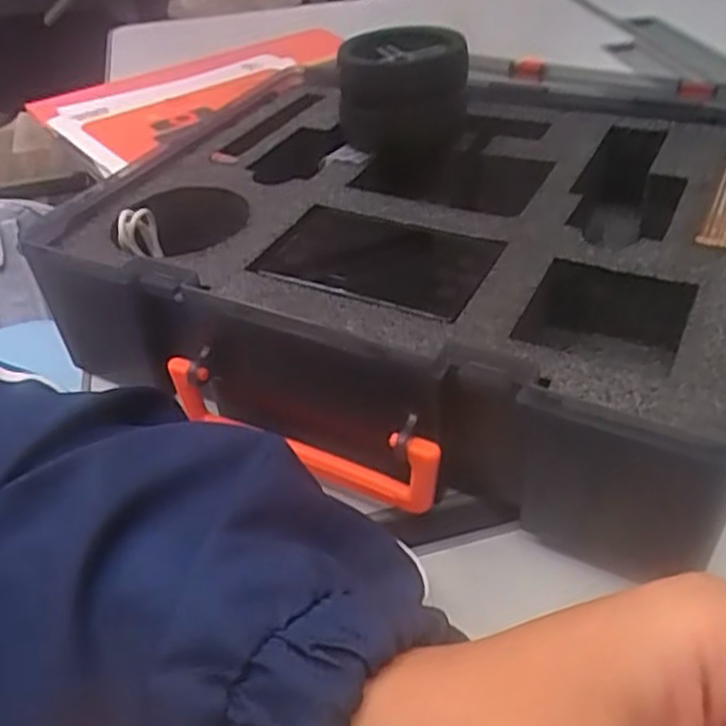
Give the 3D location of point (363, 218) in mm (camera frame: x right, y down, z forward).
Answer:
(0, -64, 325)

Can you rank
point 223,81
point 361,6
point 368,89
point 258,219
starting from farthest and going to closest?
point 361,6
point 223,81
point 368,89
point 258,219

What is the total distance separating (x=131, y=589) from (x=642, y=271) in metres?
0.21

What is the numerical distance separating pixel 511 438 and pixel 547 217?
0.11 meters

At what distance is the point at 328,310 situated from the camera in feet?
0.90

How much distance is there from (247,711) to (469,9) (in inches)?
33.12

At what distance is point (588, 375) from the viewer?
23.4cm

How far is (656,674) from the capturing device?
12.7 cm

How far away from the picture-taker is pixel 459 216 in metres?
0.32

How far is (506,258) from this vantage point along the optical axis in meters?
0.29

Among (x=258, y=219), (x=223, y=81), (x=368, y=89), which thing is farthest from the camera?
(x=223, y=81)

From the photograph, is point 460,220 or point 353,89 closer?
point 460,220

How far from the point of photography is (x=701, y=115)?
1.211 ft

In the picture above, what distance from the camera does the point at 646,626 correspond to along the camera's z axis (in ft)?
0.44

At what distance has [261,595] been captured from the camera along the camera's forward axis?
0.17 metres

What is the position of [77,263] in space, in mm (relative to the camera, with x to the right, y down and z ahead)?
(-119, -41, 304)

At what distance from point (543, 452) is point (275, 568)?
0.11 m

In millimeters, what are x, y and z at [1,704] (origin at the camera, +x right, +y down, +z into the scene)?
(-89, 84, 179)

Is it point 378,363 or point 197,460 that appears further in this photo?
point 378,363

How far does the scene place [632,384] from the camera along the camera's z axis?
0.23m

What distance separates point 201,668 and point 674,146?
323mm

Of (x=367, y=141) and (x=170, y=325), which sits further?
(x=367, y=141)

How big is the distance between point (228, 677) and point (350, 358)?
121mm
